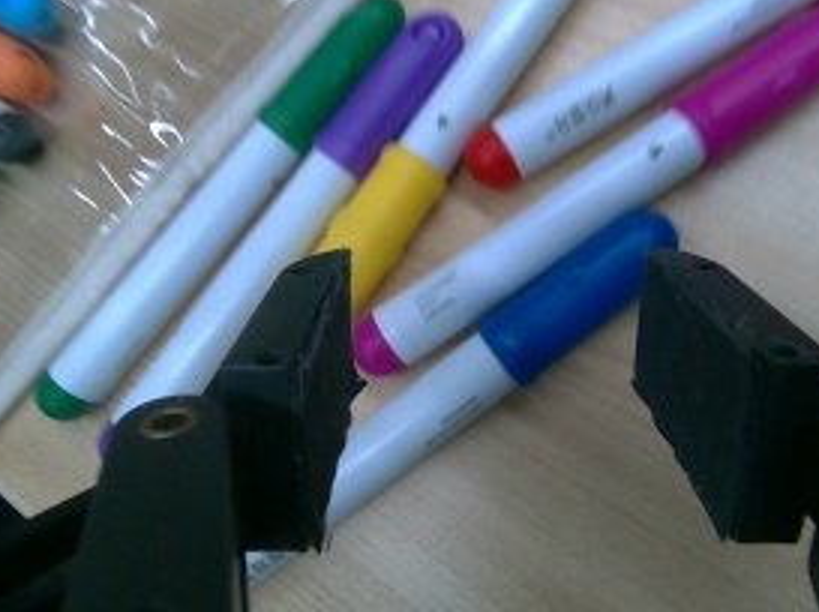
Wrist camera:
1. Suppose the green marker at column 220, row 199 is to be moved into the red marker at column 721, row 34's column of the photo. Is the needed shift toward the left?
no
2. Would a right-to-left scan of this photo reach the purple marker at column 304, row 199 before the red marker at column 721, row 34?
no
3. For an arm entering from the left edge of the camera's view, which of the blue marker at column 505, row 349 or the purple marker at column 304, row 199 is first in line?
the purple marker
4. Would turning the camera to the left make the green marker at column 220, row 199 drift toward the edge of the frame?
no
